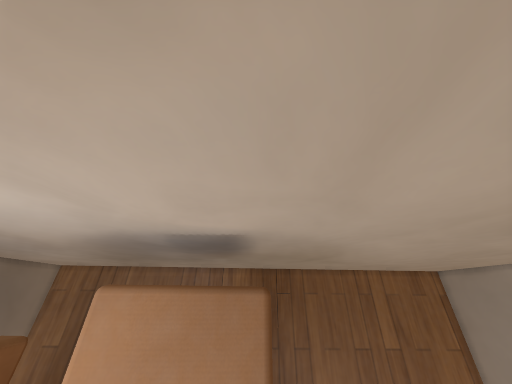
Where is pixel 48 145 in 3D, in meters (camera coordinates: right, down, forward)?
(-0.299, -0.067, 0.268)

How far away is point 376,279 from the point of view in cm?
168.8

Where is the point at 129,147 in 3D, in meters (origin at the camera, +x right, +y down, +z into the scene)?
(-0.184, -0.065, 0.269)

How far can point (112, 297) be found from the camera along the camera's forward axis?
1.665 ft

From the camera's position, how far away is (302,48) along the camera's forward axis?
15.7 cm

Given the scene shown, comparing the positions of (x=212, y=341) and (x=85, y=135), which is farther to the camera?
(x=212, y=341)

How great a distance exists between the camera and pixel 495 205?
16.93 inches

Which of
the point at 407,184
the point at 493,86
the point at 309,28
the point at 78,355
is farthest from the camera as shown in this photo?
the point at 78,355

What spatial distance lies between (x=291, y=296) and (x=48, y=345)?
1911mm

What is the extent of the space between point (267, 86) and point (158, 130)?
0.150m

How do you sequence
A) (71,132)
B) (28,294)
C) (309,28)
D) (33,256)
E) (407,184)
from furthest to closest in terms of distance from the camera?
(28,294) > (33,256) > (407,184) > (71,132) > (309,28)

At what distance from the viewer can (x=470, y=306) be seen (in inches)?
57.73

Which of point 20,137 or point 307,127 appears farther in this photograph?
point 20,137

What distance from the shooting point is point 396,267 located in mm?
1511

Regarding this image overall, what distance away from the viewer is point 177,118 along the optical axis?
22.3 cm

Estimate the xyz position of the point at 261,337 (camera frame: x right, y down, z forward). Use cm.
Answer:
(1.4, 37.2, 47.5)

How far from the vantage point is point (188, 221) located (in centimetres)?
55.8

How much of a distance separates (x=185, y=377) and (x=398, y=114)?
0.658 m

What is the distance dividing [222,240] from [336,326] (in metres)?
1.413

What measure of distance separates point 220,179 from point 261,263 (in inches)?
47.06

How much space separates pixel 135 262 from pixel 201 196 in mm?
1414

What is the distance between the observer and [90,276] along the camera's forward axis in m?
1.637
